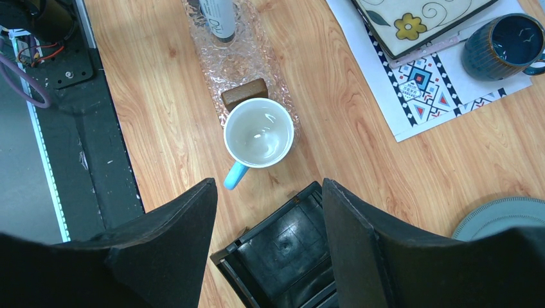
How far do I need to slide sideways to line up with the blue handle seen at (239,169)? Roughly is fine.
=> That's 30 millimetres left.
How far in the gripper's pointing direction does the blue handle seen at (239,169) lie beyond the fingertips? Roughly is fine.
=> Approx. 111 millimetres.
